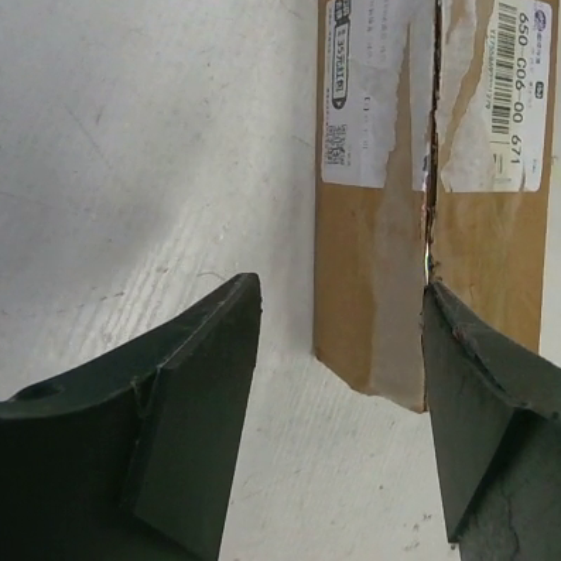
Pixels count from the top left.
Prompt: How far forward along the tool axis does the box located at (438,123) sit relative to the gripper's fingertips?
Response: The forward distance from the fingertips along the approach axis to the box located at (438,123) is 6.9 centimeters.

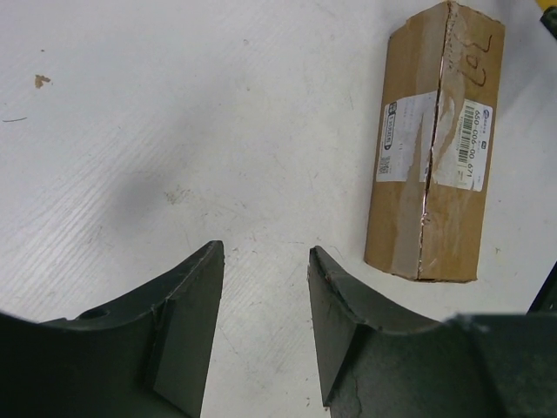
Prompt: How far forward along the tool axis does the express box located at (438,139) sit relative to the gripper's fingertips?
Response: The forward distance from the fingertips along the approach axis to the express box located at (438,139) is 14.4 centimeters.

